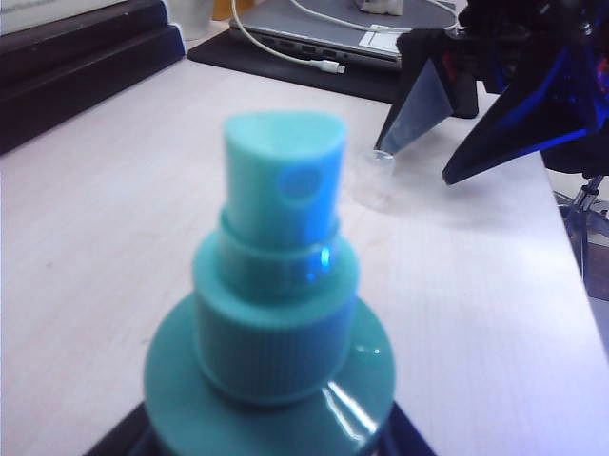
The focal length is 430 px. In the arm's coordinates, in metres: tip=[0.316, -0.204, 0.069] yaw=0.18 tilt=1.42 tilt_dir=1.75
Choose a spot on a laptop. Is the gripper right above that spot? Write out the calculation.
Laptop: pixel (276, 23)
Spot straight below the gripper: (270, 401)
Offset right in the picture: about -0.030 m
Offset up in the picture: about 0.397 m
Picture right, in the arm's axes = (cos(yaw), sin(yaw)) = (cos(0.18), sin(0.18)) = (0.984, 0.179)
Picture up, in the arm's axes = (-sin(yaw), cos(yaw)) = (-0.179, 0.984)
Move = offset right * picture right + offset up * picture up = -0.030 * (0.984, 0.179) + 0.397 * (-0.179, 0.984) = (-0.101, 0.385) m
Goal = tip + move = (0.316, -0.204) + (-0.101, 0.385) = (0.215, 0.181) m
Distance to move = sqrt((-0.101)^2 + 0.385^2) = 0.398 m
Lined up (within 0.02 m)? 0.398 >= 0.02, so no
